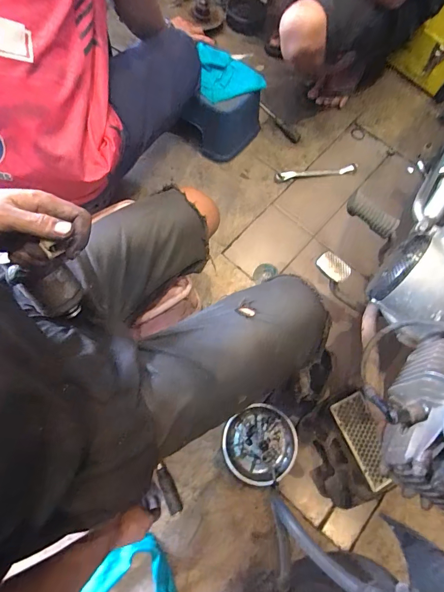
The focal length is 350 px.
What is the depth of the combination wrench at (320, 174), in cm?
94.0
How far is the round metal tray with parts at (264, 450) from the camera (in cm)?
71.4
